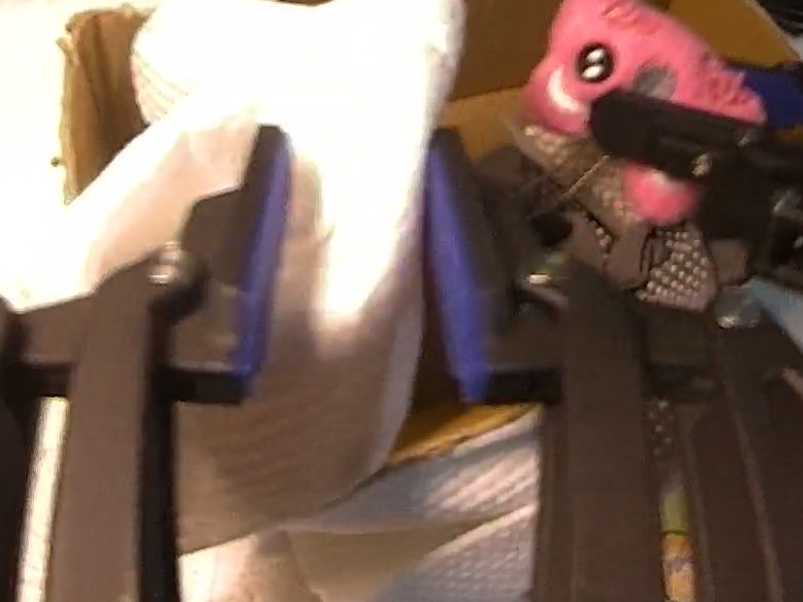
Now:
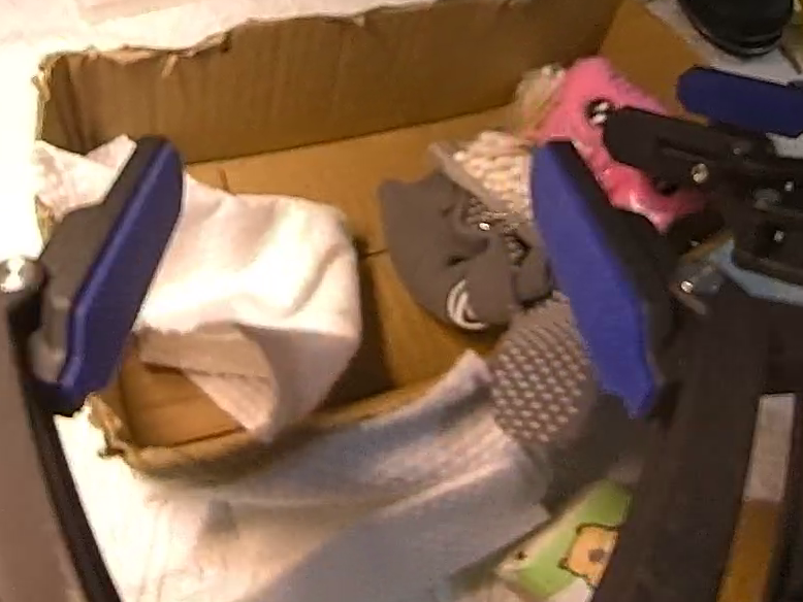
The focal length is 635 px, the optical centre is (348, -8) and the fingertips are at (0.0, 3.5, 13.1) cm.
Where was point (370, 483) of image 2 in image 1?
[453, 507]
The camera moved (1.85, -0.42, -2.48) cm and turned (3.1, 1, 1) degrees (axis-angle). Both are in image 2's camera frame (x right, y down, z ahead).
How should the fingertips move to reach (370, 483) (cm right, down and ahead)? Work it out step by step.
Match in image 1: (453, 507)
Lens distortion: too large to triangulate
Depth by eye: about 12.1 cm
Right of the camera: about 0.5 cm
Down from the camera: about 12.1 cm
Offset = (right, down, depth) - fingertips = (0.5, 12.1, 12.1) - (0.0, 3.5, 13.1) = (0.5, 8.6, -1.0) cm
Between the fingers? no
